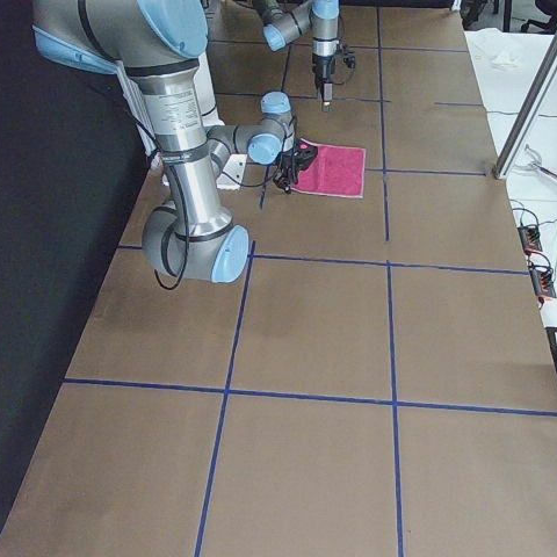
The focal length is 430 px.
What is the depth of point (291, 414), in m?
0.994
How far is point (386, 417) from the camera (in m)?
0.990
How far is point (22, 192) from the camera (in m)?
0.945
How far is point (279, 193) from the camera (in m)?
1.399
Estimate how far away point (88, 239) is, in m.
1.280
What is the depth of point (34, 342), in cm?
105.6
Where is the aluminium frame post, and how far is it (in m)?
(537, 100), 1.191 m
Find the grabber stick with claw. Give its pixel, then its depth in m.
(539, 166), 1.627 m
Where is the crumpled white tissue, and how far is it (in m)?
(507, 62), 2.032 m
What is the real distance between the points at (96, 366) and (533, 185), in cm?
154.7
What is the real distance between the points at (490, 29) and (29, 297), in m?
2.381
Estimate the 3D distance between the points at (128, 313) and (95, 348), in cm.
11.7
